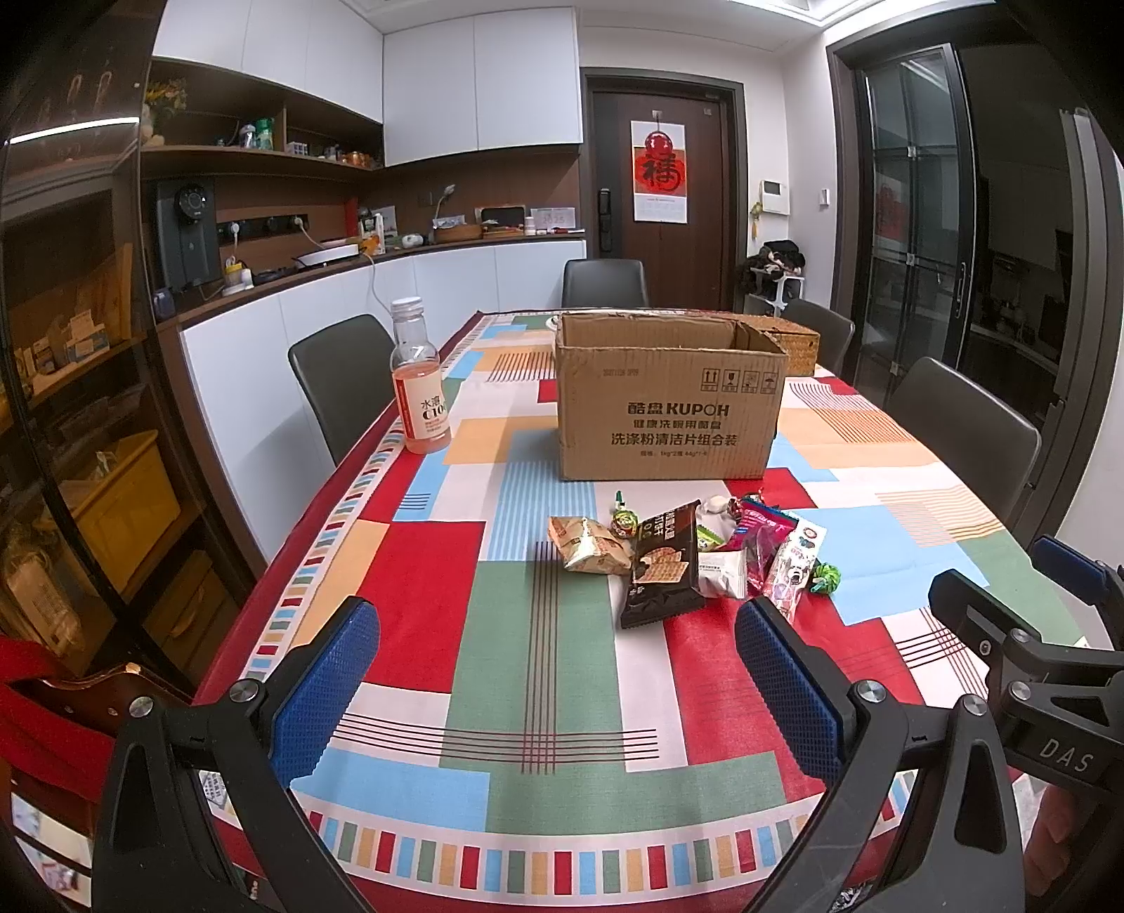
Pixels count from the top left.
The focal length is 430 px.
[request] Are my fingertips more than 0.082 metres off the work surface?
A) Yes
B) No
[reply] A)
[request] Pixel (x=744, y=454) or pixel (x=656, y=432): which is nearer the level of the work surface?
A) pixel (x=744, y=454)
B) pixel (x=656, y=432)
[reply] A)
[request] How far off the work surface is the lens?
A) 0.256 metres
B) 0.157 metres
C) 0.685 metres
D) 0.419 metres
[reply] A)
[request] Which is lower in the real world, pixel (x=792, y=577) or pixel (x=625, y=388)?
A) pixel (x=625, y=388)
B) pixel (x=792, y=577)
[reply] B)
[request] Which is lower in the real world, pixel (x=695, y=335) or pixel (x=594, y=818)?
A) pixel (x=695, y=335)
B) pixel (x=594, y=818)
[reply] B)
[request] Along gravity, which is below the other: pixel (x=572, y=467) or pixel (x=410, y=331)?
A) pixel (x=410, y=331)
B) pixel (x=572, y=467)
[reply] B)
